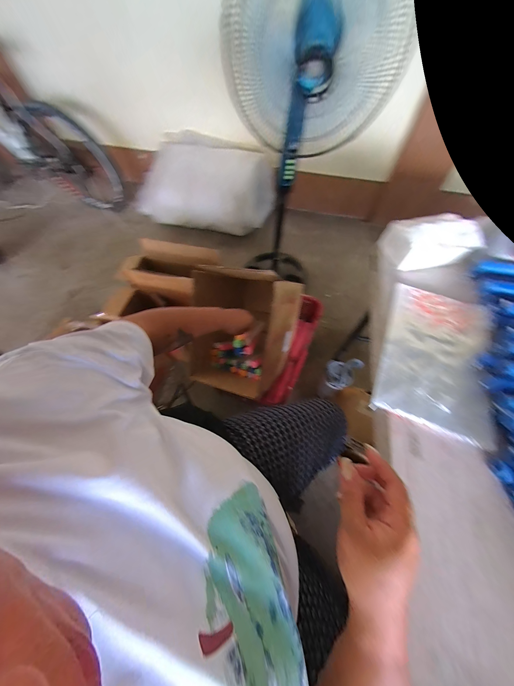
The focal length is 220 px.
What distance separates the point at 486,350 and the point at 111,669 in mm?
524

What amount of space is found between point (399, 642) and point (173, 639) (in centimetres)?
17.0

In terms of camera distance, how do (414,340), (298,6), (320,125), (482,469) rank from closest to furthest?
(482,469) → (414,340) → (298,6) → (320,125)

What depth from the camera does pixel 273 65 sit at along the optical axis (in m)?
0.55

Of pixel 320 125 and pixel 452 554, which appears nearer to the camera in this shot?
pixel 452 554

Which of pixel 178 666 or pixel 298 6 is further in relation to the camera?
pixel 298 6

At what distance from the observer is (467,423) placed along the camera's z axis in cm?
31.0

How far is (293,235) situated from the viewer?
1.65m

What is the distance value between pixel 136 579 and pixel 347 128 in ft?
3.29

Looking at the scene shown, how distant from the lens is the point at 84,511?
143 millimetres

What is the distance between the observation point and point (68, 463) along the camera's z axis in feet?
0.50

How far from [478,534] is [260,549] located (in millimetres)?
269

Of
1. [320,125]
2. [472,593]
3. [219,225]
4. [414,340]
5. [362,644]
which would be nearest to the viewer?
[362,644]

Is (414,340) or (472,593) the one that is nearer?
(472,593)

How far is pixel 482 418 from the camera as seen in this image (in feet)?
1.02

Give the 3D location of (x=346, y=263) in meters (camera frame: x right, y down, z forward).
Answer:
(0.564, -0.499, 1.383)

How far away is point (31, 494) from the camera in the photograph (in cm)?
13.3

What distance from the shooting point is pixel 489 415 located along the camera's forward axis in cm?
31.1

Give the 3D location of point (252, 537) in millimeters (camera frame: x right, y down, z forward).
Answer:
(-4, 176, 199)

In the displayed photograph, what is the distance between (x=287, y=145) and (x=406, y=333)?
2.666 feet

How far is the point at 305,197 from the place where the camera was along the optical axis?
1.60 m

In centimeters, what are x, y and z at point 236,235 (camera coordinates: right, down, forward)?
(-15.3, -80.4, 164.1)

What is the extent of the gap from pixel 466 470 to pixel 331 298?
1.24m
